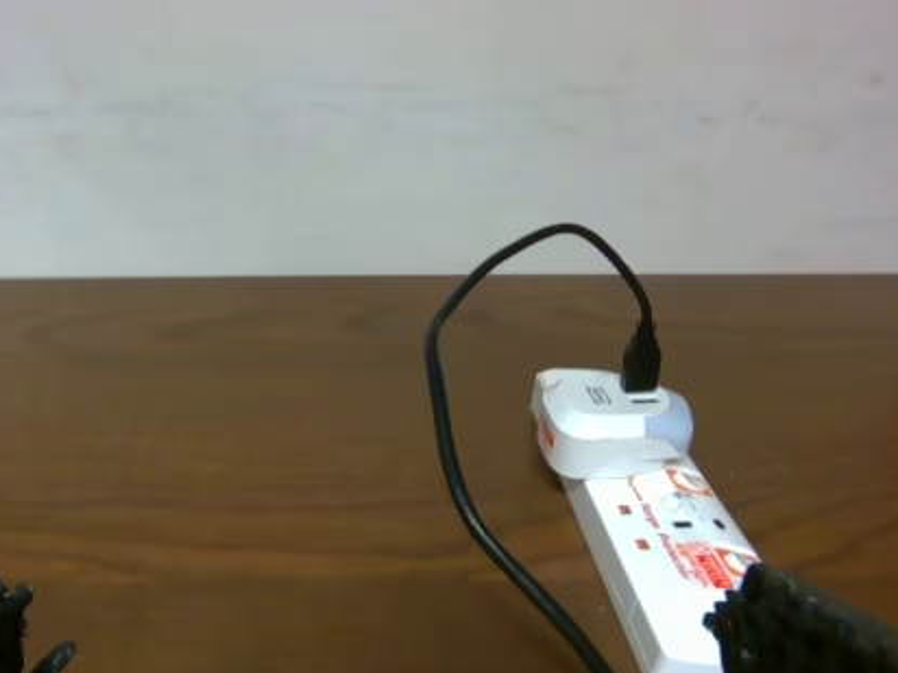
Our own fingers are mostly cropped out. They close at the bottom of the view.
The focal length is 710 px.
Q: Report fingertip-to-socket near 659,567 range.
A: The socket near 659,567 is 24.0 cm away.
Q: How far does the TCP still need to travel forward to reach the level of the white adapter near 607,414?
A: About 22.9 cm, forward only.
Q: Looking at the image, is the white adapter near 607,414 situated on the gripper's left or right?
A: The answer is right.
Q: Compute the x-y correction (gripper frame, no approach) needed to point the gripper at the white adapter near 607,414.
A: Move 11.7 cm right and 8.2 cm down.
